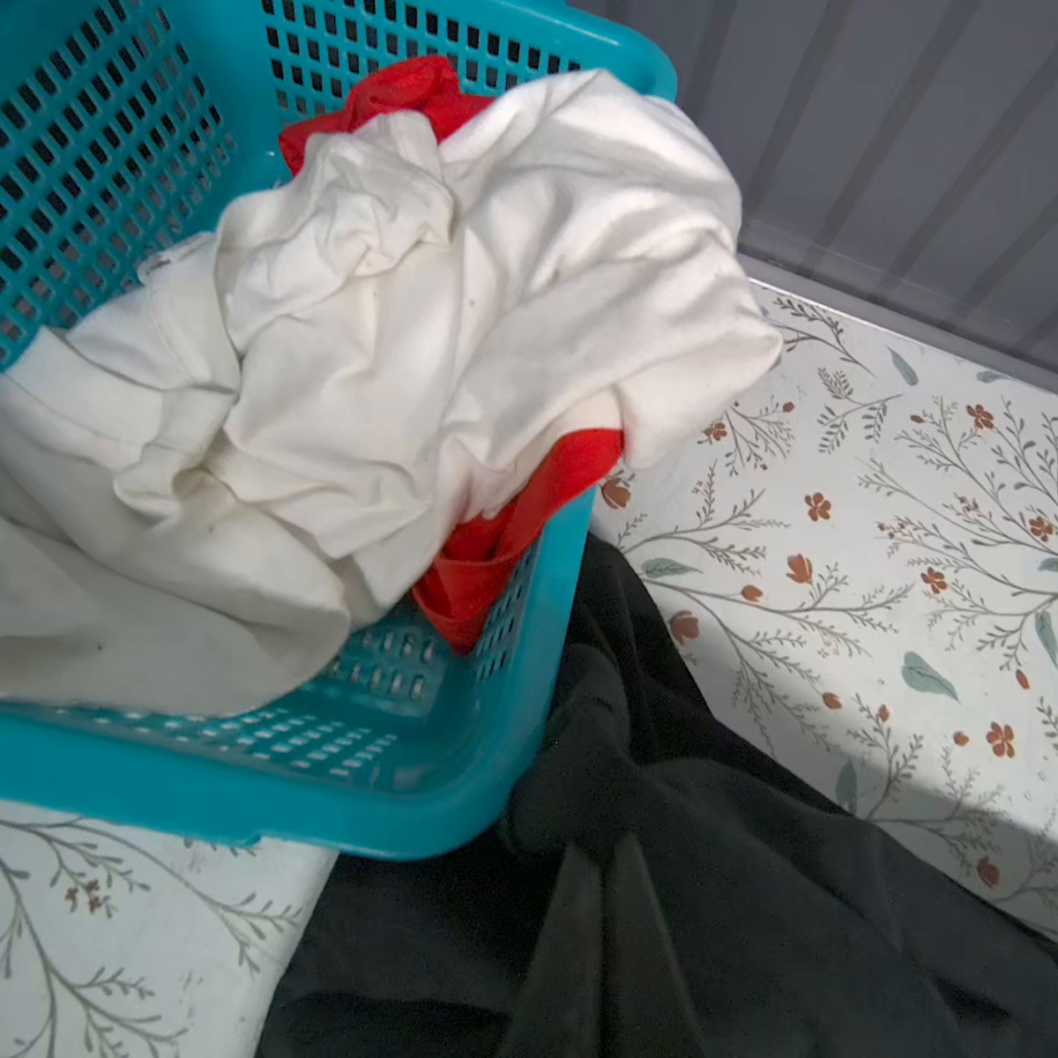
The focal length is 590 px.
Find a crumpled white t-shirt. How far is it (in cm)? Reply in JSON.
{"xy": [392, 368], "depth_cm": 25.2}
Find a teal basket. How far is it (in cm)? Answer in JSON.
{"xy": [26, 182], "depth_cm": 23.5}
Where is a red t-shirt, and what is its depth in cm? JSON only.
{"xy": [412, 92], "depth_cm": 28.8}
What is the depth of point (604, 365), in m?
0.19
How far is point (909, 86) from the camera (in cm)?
32.6
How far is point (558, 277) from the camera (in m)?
0.21
